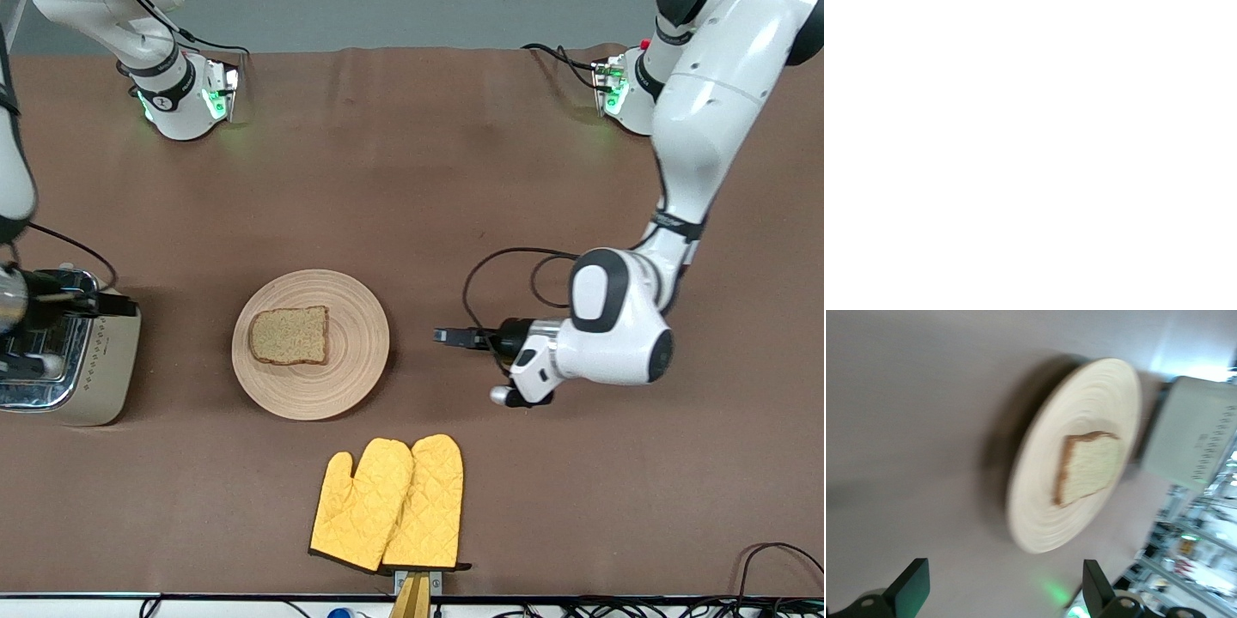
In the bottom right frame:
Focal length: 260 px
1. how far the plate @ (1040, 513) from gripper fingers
23.0 cm
